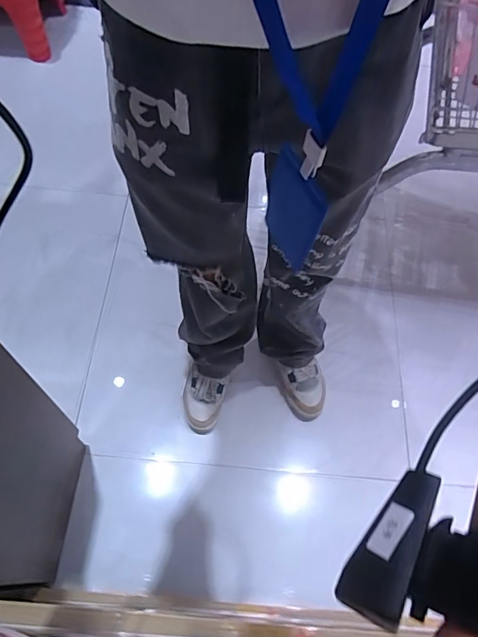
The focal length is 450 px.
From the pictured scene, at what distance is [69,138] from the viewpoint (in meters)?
1.325

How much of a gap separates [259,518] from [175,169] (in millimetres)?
780

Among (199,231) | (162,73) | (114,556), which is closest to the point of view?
(162,73)

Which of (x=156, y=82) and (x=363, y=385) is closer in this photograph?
(x=156, y=82)

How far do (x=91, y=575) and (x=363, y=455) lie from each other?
0.659m

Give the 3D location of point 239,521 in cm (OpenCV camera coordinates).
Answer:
(0.0, 46.3, 98.1)

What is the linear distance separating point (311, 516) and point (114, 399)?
0.553 m

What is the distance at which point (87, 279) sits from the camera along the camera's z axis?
121.1 centimetres

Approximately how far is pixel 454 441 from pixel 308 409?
36.8 centimetres

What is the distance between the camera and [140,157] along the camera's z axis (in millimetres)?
563

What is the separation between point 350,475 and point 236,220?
683 millimetres

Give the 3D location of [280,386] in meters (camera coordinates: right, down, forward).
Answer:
(0.102, 0.172, 1.106)

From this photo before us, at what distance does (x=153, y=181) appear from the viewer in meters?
0.583

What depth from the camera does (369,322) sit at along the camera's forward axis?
1.234 meters

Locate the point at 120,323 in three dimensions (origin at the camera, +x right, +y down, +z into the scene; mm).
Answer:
(-321, 17, 1205)

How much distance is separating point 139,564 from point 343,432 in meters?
0.560

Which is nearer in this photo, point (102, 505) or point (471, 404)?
point (102, 505)

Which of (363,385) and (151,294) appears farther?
(151,294)

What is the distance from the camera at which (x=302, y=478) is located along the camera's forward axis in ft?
3.437

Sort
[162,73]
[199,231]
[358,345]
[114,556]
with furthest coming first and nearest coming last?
[358,345] → [114,556] → [199,231] → [162,73]

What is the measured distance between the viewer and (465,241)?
1.373 metres

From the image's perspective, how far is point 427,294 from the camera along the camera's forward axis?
128.0 cm

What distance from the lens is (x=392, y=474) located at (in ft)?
3.330
